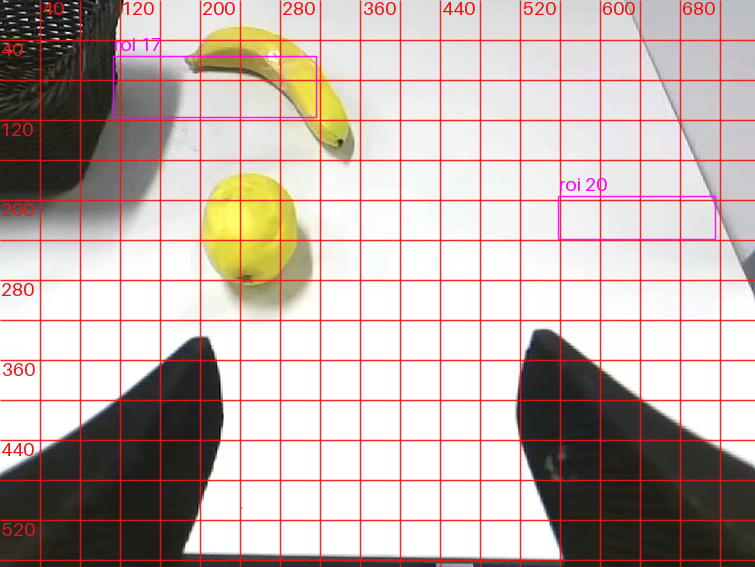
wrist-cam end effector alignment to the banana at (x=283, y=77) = Left: 7 cm / up: 1 cm.
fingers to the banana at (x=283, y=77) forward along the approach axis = 42 cm.
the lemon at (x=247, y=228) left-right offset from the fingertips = Left: 7 cm.
